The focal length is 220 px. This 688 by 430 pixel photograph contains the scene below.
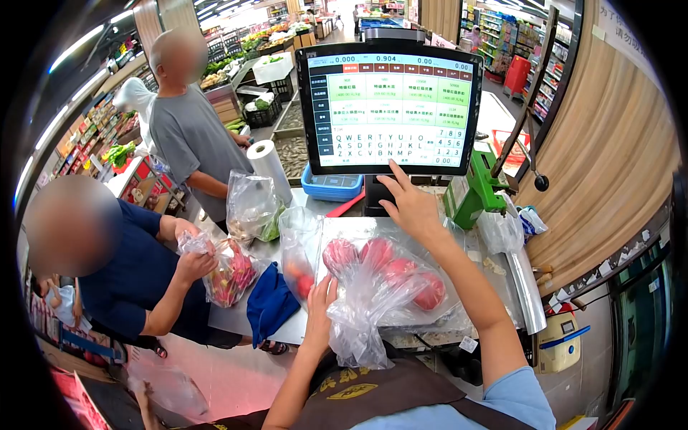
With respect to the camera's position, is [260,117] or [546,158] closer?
[546,158]

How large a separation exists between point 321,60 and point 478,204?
1.828ft

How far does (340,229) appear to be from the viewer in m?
0.588

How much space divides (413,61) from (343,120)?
177 mm

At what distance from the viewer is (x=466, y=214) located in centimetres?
63.9

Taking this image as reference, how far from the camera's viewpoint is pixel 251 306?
598 mm

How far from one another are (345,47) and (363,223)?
0.434 m

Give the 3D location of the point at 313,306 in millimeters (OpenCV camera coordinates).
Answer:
(-78, 173, 418)

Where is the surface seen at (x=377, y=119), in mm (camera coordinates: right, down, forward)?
(49, -193, 382)

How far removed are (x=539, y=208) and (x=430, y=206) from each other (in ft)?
1.936

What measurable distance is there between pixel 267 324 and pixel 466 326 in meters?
0.539

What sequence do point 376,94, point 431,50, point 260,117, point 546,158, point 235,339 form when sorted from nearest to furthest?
point 431,50 → point 376,94 → point 546,158 → point 235,339 → point 260,117

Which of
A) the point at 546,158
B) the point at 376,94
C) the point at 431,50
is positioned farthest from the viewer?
the point at 546,158

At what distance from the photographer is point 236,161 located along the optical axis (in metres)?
0.947

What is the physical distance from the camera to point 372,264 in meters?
0.414

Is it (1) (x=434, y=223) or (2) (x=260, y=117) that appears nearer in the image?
(1) (x=434, y=223)

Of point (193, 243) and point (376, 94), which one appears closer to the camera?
point (376, 94)

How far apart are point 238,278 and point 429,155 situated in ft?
2.063

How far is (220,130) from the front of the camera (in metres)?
0.816

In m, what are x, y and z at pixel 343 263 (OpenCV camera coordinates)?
(-0.017, 0.086, 0.447)

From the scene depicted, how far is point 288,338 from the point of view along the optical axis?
58.1cm

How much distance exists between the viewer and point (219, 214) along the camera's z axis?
0.927m

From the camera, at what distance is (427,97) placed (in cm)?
34.4
